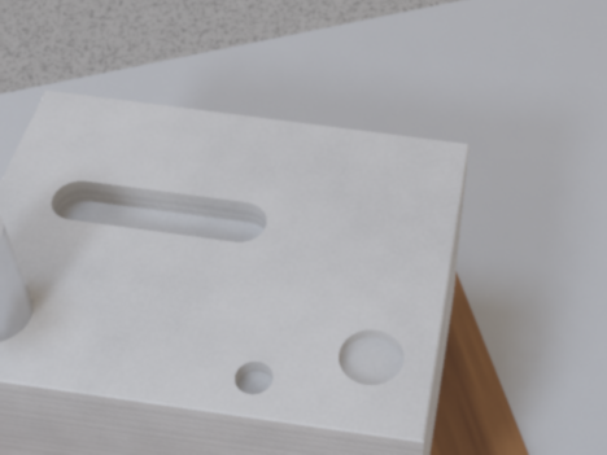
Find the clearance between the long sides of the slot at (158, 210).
1.4 cm

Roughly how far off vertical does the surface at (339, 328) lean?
90 degrees

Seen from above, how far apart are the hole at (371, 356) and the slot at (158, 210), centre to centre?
7.6 cm

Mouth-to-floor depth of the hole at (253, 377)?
0.5 cm

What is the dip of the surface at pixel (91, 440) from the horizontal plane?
90 degrees

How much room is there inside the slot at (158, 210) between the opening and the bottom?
0.9 cm

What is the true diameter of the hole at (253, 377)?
1.0 cm

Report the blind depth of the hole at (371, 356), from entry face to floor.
0.4 cm

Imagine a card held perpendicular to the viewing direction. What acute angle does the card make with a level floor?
39 degrees

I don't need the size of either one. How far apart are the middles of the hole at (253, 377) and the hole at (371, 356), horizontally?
3.0 cm

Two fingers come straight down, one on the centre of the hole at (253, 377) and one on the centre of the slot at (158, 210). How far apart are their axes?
6.2 cm

